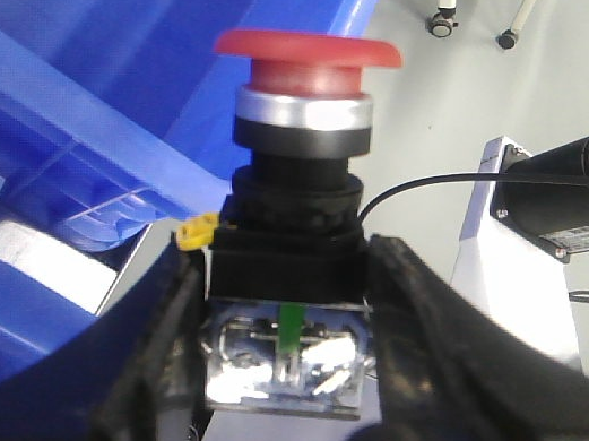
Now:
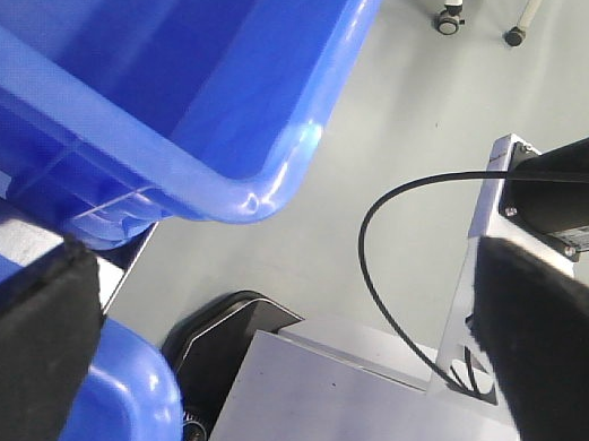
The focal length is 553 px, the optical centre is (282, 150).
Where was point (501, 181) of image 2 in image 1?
[492, 183]
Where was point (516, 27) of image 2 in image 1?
[508, 30]
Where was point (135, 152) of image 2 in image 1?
[130, 153]
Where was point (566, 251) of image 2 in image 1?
[557, 253]
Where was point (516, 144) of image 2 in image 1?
[507, 146]
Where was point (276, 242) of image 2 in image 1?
hidden
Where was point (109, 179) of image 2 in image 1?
[103, 180]
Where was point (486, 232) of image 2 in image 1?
[477, 233]
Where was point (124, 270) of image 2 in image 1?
[117, 272]
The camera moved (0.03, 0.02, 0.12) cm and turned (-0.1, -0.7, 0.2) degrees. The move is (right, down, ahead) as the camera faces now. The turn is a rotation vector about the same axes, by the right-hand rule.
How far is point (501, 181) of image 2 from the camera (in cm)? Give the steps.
In image 1: (492, 183)
Lens distortion: small
With the camera's turn undone = (492, 183) rotated by (0.1, 0.7, -0.2) degrees = (500, 181)
Parallax in x = 500 - 501 = -1 px, too small to triangulate
Estimated depth ≈ 47.6 cm
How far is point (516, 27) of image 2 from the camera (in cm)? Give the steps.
In image 1: (508, 30)
Lens distortion: small
With the camera's turn undone = (508, 30) rotated by (0.1, 0.7, -0.2) degrees = (516, 28)
Parallax in y = 28 - 27 = 1 px, too small to triangulate
Estimated depth ≈ 169.3 cm
